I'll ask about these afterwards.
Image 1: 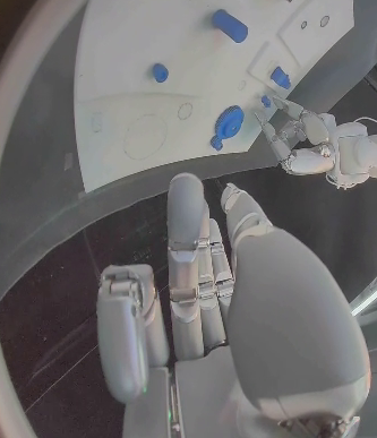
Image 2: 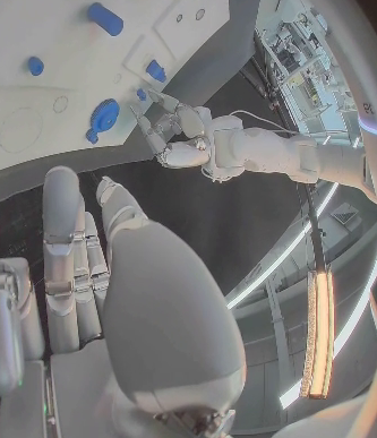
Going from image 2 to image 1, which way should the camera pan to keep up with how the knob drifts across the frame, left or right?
right

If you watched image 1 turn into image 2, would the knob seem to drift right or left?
left

